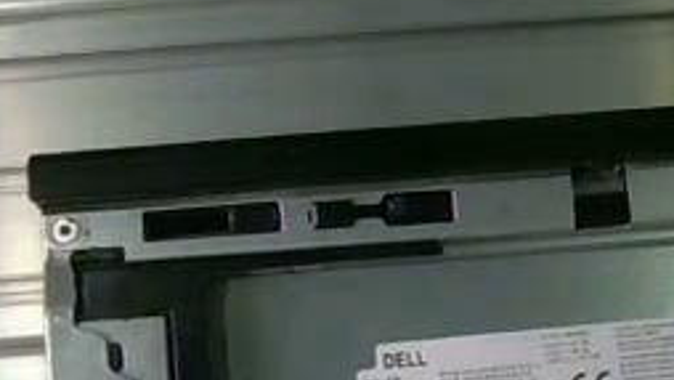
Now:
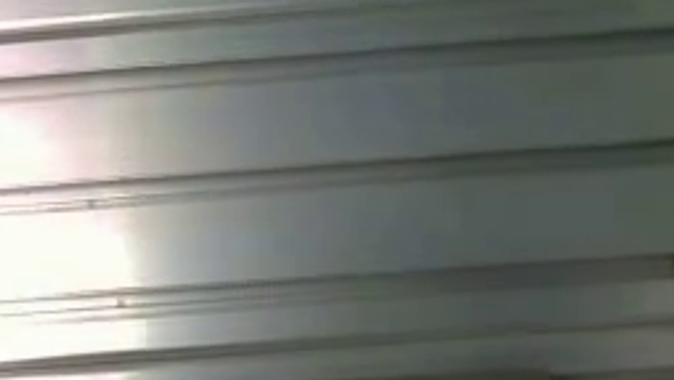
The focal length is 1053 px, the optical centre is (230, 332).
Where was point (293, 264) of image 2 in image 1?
out of view
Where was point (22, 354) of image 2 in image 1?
out of view
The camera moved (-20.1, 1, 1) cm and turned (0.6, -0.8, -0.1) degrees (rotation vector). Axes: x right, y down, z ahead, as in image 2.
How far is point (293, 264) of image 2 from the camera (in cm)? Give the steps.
Same point in image 1: out of view, so can't triangulate
Depth ≈ 37.0 cm
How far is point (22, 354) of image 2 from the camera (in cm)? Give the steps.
Same point in image 1: out of view, so can't triangulate
Depth ≈ 37.2 cm
